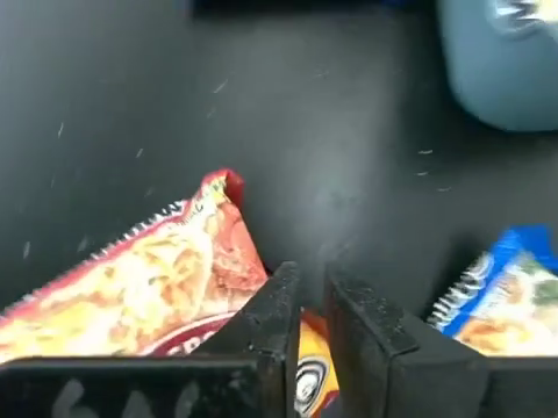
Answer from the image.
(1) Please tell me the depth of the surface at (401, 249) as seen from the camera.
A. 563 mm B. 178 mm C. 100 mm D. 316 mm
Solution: B. 178 mm
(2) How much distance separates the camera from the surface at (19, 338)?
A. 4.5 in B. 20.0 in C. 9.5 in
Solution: A. 4.5 in
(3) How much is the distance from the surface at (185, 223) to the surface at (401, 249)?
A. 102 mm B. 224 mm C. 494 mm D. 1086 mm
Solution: A. 102 mm
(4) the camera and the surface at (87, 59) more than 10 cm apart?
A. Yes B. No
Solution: A. Yes
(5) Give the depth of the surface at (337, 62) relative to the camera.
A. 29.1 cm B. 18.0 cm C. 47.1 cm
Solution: B. 18.0 cm
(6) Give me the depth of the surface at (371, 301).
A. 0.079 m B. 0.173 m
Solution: A. 0.079 m
